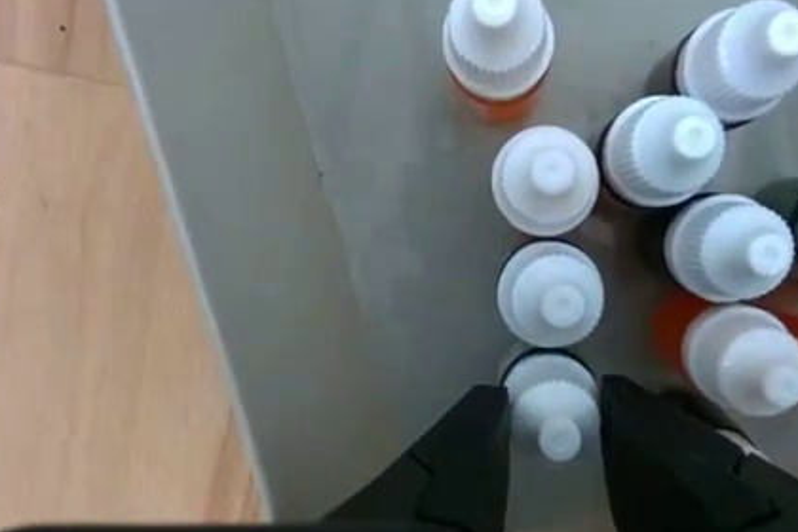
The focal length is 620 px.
Could you tell me the width of the white cap at (730, 246)? In cm, please. -> 2.0
What's the minimum gripper opening that fits around the small bottle at (550, 287)? In cm, please. -> 1.7
